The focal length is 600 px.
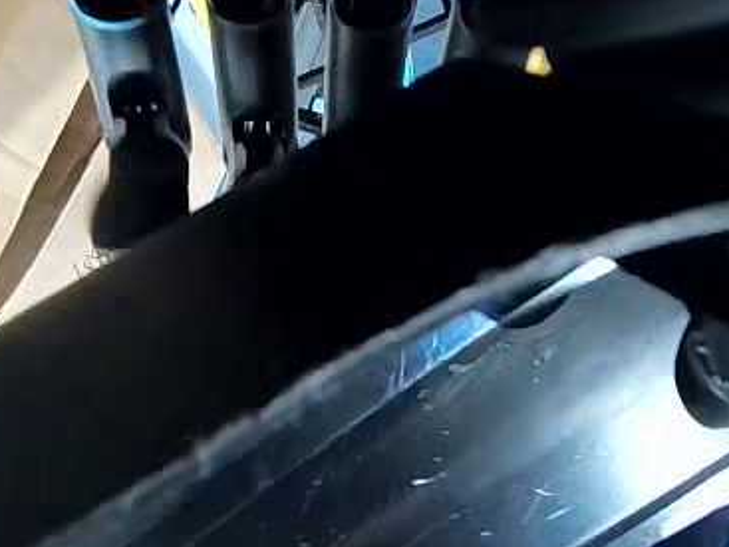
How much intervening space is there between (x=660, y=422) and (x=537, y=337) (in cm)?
4.7

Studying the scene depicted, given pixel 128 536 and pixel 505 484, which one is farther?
pixel 505 484

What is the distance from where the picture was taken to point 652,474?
0.14 m

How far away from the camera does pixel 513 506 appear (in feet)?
0.43

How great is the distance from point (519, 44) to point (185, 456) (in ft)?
0.19

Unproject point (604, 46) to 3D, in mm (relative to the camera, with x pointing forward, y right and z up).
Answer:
(66, 25, 24)

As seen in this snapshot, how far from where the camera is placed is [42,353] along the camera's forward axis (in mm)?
60

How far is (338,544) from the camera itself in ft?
0.38

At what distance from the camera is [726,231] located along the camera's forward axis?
7.0cm

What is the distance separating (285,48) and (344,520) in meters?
0.10

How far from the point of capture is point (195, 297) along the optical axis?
6.2cm

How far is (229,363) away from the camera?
0.191ft

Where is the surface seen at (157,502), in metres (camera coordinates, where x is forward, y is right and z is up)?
(0.054, -0.019, -0.021)

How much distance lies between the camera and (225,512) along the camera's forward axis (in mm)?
103

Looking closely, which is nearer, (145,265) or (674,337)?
(145,265)

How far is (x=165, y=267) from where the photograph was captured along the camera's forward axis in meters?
0.07

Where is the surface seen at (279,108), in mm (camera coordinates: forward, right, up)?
(129, -18, 35)

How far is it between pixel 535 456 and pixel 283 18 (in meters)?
0.10

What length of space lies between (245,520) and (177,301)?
5.6cm

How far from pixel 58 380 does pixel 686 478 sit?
14.5 cm
